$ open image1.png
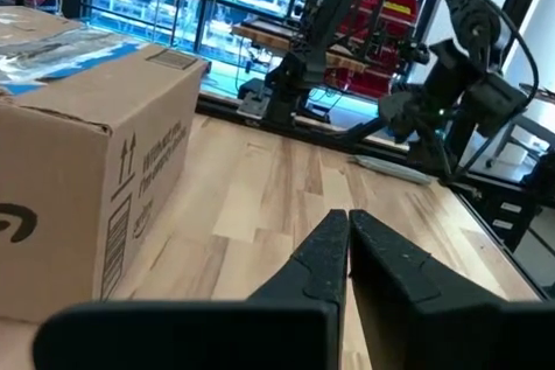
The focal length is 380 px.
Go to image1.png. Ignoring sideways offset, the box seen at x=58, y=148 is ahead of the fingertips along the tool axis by 108 mm.
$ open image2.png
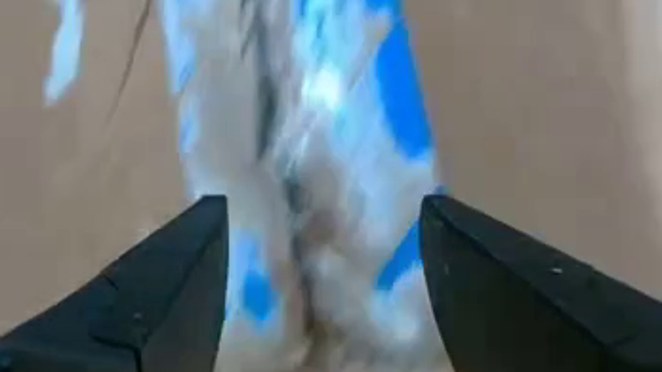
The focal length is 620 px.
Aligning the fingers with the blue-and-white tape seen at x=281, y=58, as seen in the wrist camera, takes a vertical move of 9 mm up.
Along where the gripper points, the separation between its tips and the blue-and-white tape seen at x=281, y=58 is 86 mm.
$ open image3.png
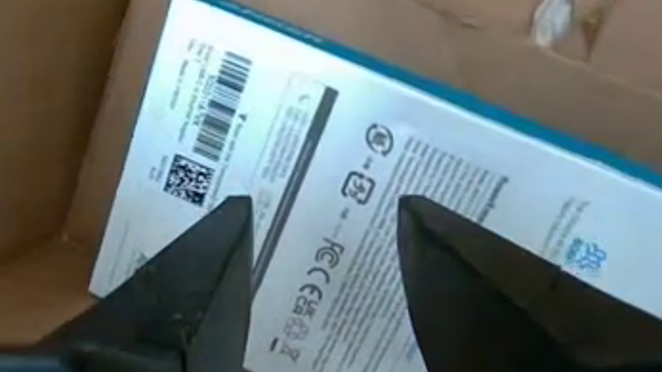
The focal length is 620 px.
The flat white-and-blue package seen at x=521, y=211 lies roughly 45 mm from the fingertips.
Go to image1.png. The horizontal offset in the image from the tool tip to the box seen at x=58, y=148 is 159 mm to the left.
